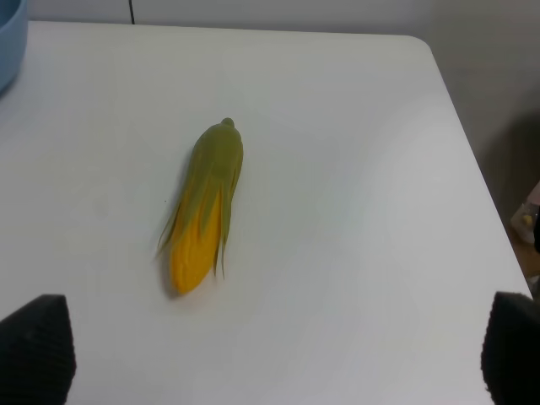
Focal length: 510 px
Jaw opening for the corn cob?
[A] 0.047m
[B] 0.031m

A

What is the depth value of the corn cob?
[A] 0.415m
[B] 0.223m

A

